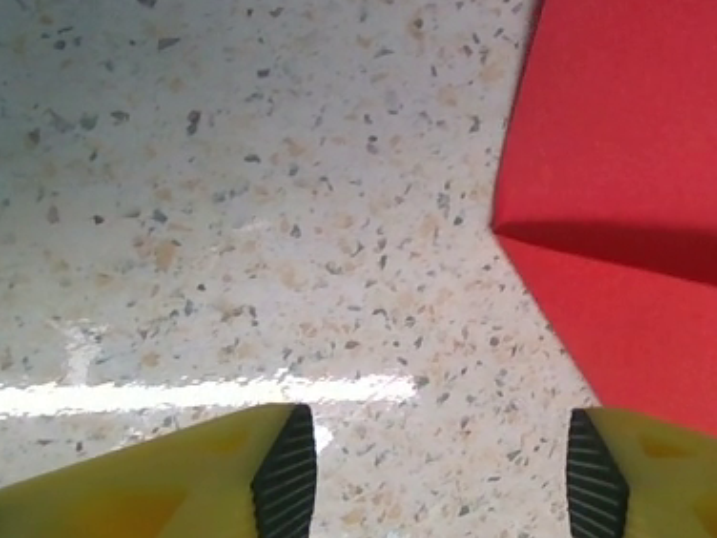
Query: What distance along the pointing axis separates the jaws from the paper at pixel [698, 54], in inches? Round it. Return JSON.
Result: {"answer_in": 4}
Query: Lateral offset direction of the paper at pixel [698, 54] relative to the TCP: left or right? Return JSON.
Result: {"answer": "right"}
